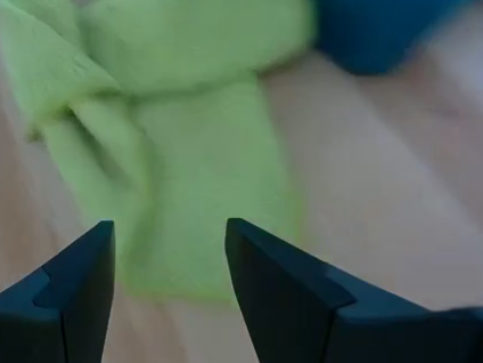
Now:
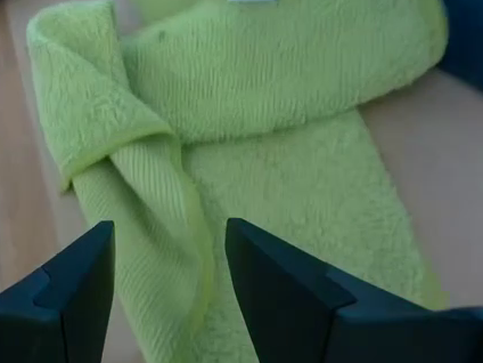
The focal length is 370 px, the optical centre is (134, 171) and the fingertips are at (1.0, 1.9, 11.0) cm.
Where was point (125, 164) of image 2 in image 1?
[85, 115]
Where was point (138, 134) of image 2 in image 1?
[94, 90]
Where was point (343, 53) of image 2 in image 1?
[248, 32]
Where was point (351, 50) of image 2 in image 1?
[254, 30]
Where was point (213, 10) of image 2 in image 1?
out of view
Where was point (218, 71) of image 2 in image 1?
[157, 41]
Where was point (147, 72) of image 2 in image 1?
[99, 38]
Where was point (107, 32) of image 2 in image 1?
[65, 3]
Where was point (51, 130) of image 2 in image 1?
[19, 84]
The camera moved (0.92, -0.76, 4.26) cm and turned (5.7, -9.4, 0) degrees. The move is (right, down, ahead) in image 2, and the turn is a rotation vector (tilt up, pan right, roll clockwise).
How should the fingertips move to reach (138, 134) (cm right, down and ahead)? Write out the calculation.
Same point in image 1: (94, 90)
Lens distortion: small
Corrected for the turn = (94, 90) rotated by (-5.7, 9.4, 0) degrees = (155, 128)
Shift in x = 155 - 138 = 17 px
Pixels from centre = 155 - 134 = 21 px
Depth = (focal length × move right - pixels from centre × move ahead) / shift = (370 × 0.92 - 21 × 4.26) / 17 = (340.4 - 89.46) / 17 = 250.94 / 17 = 14.8 cm
Right of the camera = (x - centre x) × depth / focal length = (138 - 134) × 14.8 / 370 = 0.2 cm
Down from the camera = (y - centre y) × depth / focal length = (134 - 171) × 14.8 / 370 = -1.5 cm
Offset = (right, down, depth) - fingertips = (0.2, -1.5, 14.8) - (1.0, 1.9, 11.0) = (-0.8, -3.4, 3.8) cm
Is that point where the fingertips would close? no
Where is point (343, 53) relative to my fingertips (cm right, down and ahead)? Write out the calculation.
Same point in image 1: (248, 32)
Lens distortion: small
Corrected for the turn = (248, 32) rotated by (-5.7, 9.4, 0) degrees = (314, 65)
Shift in x = 314 - 343 = -29 px
Pixels from centre = 314 - 134 = 180 px
Depth = (focal length × move right - pixels from centre × move ahead) / shift = (370 × 0.92 - 180 × 4.26) / (-29) = (340.4 - 766.8) / (-29) = -426.4 / (-29) = 14.7 cm
Right of the camera = (x - centre x) × depth / focal length = (343 - 134) × 14.7 / 370 = 8.3 cm
Down from the camera = (y - centre y) × depth / focal length = (53 - 171) × 14.7 / 370 = -4.7 cm
Offset = (right, down, depth) - fingertips = (8.3, -4.7, 14.7) - (1.0, 1.9, 11.0) = (7.3, -6.6, 3.7) cm
Is that point where the fingertips would close? no
